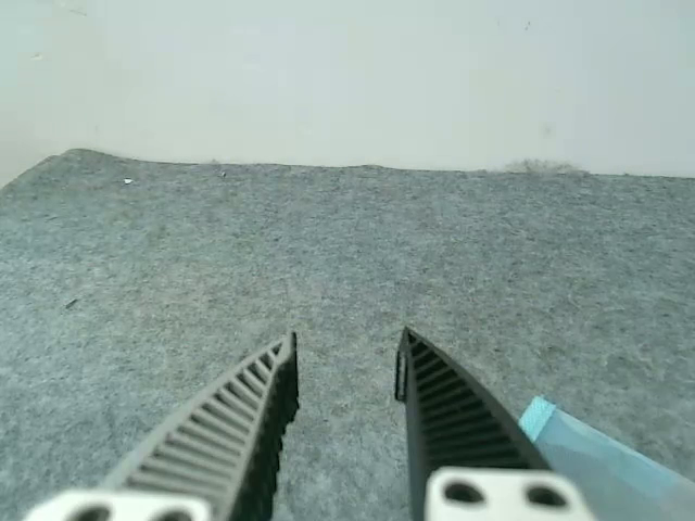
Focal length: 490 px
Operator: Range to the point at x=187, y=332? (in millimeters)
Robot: about 321 millimeters
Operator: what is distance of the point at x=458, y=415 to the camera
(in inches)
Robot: about 3.9 inches
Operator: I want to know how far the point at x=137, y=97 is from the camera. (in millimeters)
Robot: about 484 millimeters
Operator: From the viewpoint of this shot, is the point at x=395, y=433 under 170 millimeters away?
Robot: no
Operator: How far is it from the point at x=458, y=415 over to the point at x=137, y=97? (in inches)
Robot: about 19.1 inches
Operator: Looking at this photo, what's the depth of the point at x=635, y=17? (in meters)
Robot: about 0.385 meters
